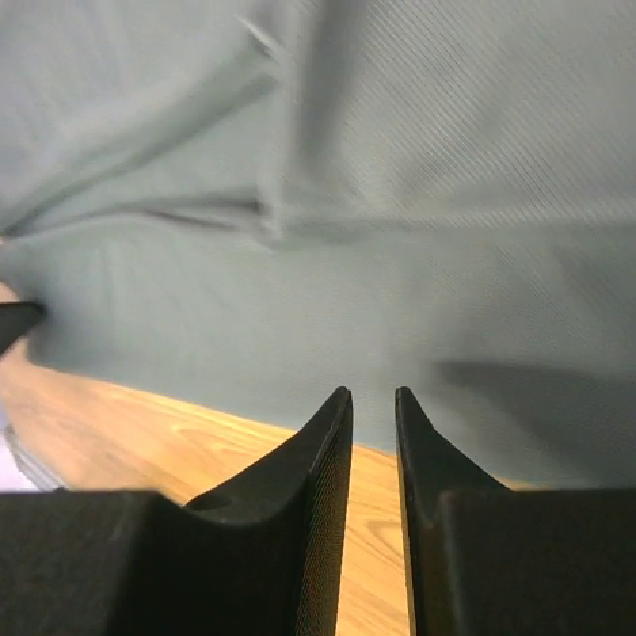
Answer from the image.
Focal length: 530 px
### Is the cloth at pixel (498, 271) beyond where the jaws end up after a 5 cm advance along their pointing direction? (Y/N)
N.

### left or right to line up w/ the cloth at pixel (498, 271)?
Right.

